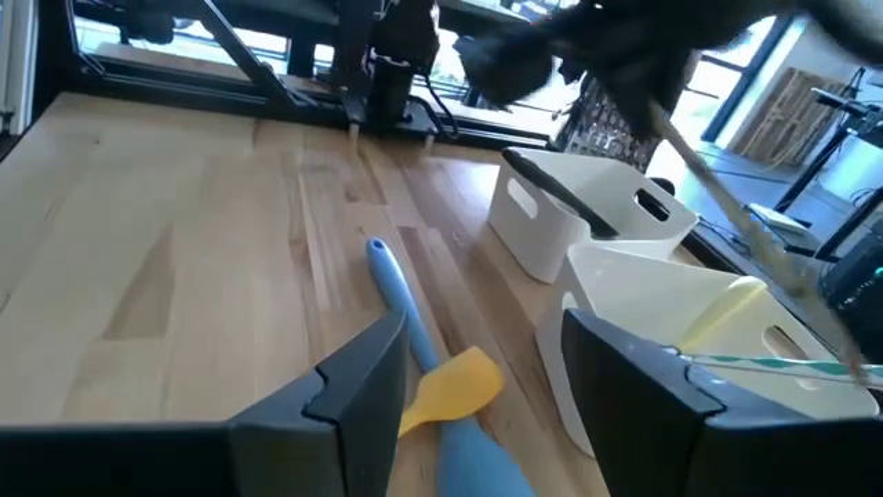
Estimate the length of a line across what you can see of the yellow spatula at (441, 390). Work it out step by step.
True size ~ 3.4 cm
Edge pixels: (430, 371), (458, 418)
Apparent size = sqrt((458 - 430)**2 + (418 - 371)**2) = 55 px
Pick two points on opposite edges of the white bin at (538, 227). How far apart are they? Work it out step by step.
True size ~ 21.0 cm
Edge pixels: (491, 210), (686, 233)
Apparent size = sqrt((686 - 491)**2 + (233 - 210)**2) = 196 px
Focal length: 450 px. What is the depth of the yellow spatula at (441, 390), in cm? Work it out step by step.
Distance = focal length * true size / apparent size = 450 * 3.4 / 55 = 27.8 cm
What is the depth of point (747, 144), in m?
4.375
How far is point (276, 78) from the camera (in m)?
0.541
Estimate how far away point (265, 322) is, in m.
0.303
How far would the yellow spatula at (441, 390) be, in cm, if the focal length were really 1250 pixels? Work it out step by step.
Distance = focal length * true size / apparent size = 1250 * 3.4 / 55 = 77.3 cm
